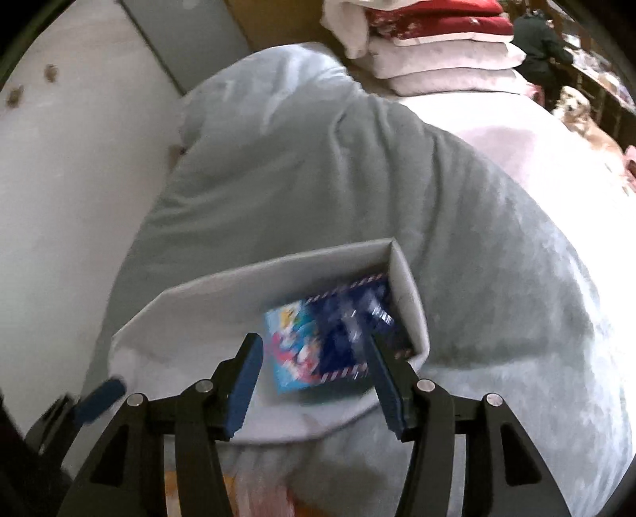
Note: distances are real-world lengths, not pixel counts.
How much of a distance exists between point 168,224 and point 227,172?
0.417 ft

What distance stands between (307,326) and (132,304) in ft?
0.949

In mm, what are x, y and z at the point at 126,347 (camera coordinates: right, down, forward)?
(-234, 92, 226)

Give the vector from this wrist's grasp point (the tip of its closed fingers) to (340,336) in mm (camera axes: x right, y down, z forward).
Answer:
(20, 16, 69)

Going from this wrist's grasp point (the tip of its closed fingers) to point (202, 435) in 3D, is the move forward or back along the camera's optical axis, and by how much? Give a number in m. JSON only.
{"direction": "back", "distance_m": 0.078}

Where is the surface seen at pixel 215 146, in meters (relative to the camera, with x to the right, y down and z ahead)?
(-0.165, -0.211, 0.343)

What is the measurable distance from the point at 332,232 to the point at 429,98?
63.7 centimetres

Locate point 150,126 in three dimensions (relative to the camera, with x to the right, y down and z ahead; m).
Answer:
(-0.644, -0.574, 0.661)

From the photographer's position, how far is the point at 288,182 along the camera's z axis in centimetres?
32.9

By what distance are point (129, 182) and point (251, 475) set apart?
0.832 m

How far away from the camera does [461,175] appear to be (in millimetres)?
236

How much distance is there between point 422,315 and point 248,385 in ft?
0.403

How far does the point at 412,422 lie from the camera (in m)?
0.062

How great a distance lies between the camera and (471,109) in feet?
1.514

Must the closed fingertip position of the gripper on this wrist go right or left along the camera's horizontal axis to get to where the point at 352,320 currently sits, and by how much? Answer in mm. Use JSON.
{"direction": "right", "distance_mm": 30}

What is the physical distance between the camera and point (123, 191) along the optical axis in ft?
1.811

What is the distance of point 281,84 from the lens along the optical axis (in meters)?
0.392

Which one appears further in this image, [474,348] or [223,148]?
[223,148]

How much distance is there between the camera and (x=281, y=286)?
226 mm

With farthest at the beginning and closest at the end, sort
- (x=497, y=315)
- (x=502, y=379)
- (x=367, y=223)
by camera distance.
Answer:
(x=367, y=223) > (x=497, y=315) > (x=502, y=379)

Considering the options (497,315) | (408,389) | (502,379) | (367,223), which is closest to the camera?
(408,389)

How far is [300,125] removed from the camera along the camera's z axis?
33.1cm

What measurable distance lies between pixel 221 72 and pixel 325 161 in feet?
1.899

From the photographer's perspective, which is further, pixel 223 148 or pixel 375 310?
pixel 223 148

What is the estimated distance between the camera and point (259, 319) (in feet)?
0.832

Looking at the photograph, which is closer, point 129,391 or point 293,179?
point 129,391

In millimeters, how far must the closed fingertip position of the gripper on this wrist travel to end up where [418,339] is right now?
76
